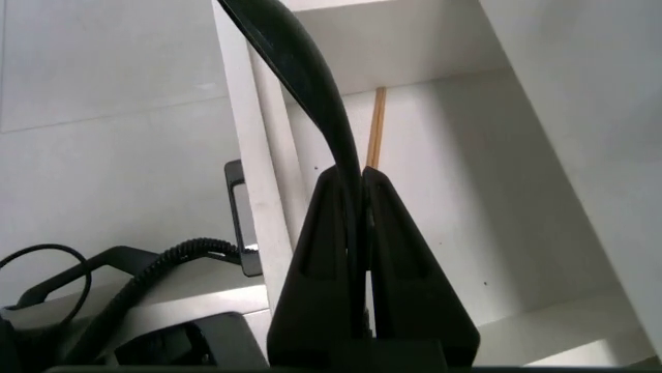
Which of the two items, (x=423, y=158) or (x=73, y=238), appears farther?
(x=73, y=238)

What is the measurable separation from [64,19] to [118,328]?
79.8 centimetres

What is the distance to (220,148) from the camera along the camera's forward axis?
28.58 inches

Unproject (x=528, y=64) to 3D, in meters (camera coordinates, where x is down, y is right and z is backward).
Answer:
(-0.075, 0.124, -0.205)

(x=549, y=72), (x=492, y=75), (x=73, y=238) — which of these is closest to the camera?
(x=549, y=72)

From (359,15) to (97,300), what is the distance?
0.461m

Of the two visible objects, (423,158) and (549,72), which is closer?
(549,72)

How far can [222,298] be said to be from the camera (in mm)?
443

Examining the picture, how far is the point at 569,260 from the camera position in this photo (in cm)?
34.5

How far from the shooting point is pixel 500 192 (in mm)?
360

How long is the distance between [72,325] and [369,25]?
487 mm

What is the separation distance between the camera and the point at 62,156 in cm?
72.4

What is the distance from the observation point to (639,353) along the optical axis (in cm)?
19.7

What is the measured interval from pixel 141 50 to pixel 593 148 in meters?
0.896

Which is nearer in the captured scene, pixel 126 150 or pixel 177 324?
pixel 177 324

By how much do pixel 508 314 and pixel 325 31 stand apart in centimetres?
32.5

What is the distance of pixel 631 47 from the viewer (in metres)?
0.147

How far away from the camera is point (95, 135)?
73.9cm

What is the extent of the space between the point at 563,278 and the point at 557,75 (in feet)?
0.812

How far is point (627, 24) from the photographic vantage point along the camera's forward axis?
14.7 cm

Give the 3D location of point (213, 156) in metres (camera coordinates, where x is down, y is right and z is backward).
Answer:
(-0.062, -0.245, -0.722)

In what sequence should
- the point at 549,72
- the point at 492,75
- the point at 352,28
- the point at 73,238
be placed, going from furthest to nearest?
the point at 73,238
the point at 492,75
the point at 352,28
the point at 549,72

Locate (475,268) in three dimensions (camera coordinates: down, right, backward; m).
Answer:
(0.084, 0.150, -0.339)
